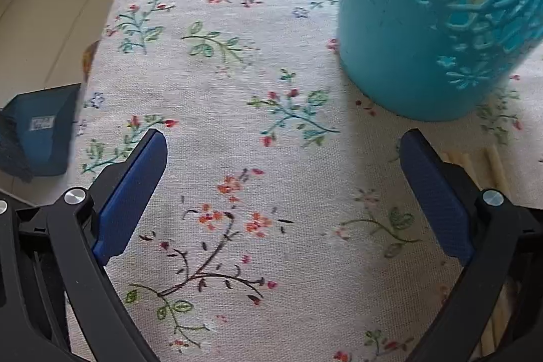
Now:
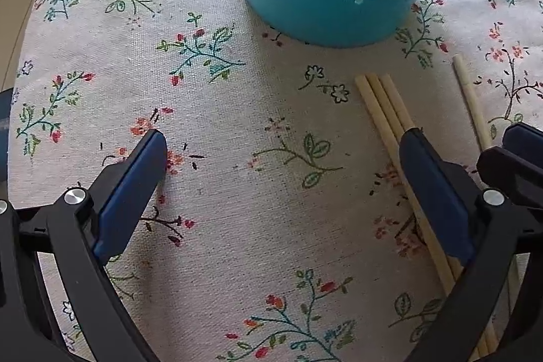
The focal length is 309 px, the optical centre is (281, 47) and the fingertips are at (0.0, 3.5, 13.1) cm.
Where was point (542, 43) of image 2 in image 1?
out of view
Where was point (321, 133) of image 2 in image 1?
[406, 206]
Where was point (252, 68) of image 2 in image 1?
[345, 137]
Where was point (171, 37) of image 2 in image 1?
[263, 94]
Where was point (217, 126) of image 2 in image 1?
[307, 193]
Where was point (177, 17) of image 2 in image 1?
[269, 73]
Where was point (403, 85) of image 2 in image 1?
[481, 162]
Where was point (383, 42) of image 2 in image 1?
[466, 118]
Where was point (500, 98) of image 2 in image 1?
out of view
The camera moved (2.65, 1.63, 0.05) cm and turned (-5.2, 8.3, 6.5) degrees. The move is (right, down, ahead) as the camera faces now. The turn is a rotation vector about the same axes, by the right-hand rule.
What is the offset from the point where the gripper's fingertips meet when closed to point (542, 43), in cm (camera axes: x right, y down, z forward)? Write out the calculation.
In image 1: out of view, so can't triangulate
Estimated depth ≈ 15.5 cm
Right of the camera ≈ 17.8 cm
Down from the camera ≈ -0.3 cm
From the fingertips = (right, down, depth) - fingertips = (17.8, -0.3, 15.5) - (0.0, 3.5, 13.1) = (17.8, -3.8, 2.4) cm
Between the fingers? no
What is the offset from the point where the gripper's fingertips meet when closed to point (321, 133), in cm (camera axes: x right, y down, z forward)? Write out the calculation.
In image 1: (406, 206)
Lens distortion: too large to triangulate
Estimated depth ≈ 12.3 cm
Right of the camera = (x - centre x) · depth / focal length = (321 - 281) · 12.3 / 309 = 1.6 cm
Down from the camera = (y - centre y) · depth / focal length = (133 - 47) · 12.3 / 309 = 3.4 cm
From the fingertips = (right, down, depth) - fingertips = (1.6, 3.4, 12.3) - (0.0, 3.5, 13.1) = (1.6, -0.1, -0.8) cm
Between the fingers? yes
